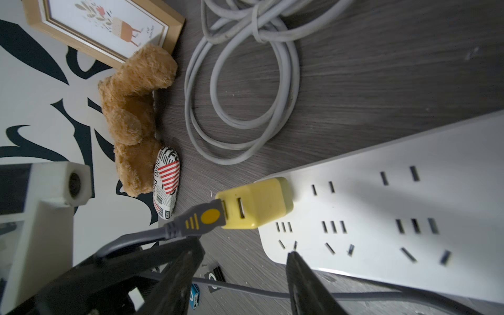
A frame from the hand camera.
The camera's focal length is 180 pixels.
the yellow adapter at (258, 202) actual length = 52 mm
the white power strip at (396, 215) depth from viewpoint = 95 mm
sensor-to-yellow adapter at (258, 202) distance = 116 mm
